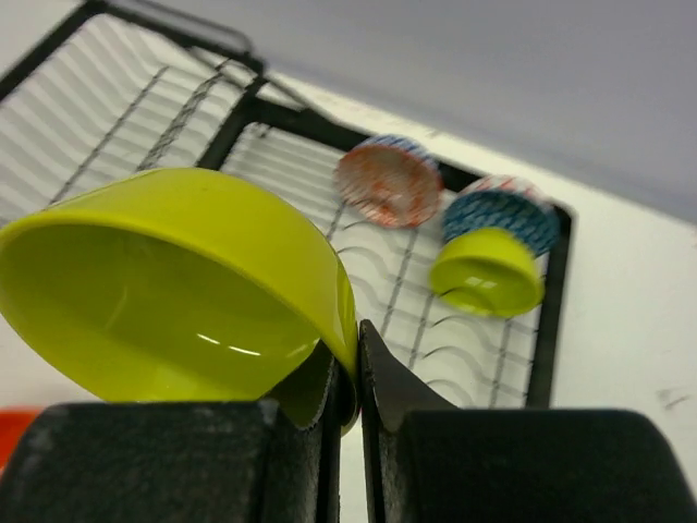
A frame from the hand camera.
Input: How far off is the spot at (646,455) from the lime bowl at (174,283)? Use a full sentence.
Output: The distance from the lime bowl at (174,283) to the spot at (646,455) is 6.7 in.
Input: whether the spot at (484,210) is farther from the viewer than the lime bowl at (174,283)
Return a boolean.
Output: True
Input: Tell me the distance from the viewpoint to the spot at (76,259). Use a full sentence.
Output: In this image, the depth of the spot at (76,259) is roughly 5.6 in.
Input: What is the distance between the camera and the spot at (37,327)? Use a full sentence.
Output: The spot at (37,327) is at a depth of 5.4 in.
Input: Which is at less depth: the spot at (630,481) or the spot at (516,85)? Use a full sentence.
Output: In this photo, of the spot at (630,481) and the spot at (516,85), the one closer to the camera is the spot at (630,481).
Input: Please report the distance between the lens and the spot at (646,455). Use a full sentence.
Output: Looking through the camera, the spot at (646,455) is about 1.2 in away.
